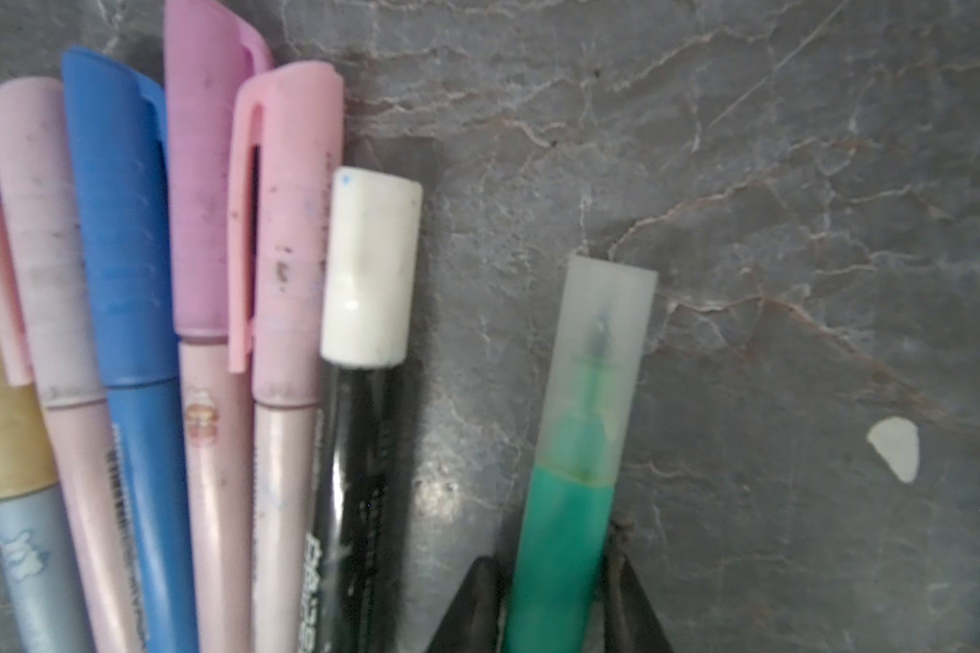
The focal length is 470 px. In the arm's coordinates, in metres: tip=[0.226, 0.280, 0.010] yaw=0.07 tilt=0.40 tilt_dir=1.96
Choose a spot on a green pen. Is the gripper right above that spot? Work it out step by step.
Green pen: pixel (555, 601)
Where the gripper would land: (541, 585)
Error right in the image ≈ 0.004 m
Error up in the image ≈ 0.004 m
Image right, in the arm's axes = (cos(yaw), sin(yaw)) = (cos(0.07), sin(0.07)) = (0.998, 0.070)
Image up, in the arm's axes = (-sin(yaw), cos(yaw)) = (-0.070, 0.998)
Move = error right * image right + error up * image up = 0.004 * (0.998, 0.070) + 0.004 * (-0.070, 0.998) = (0.004, 0.004) m
New position = tip + move = (0.226, 0.280) + (0.004, 0.004) = (0.230, 0.284) m
Length of the move = sqrt(0.004^2 + 0.004^2) = 0.006 m
Lined up (within 0.02 m)? 0.006 < 0.02, so yes
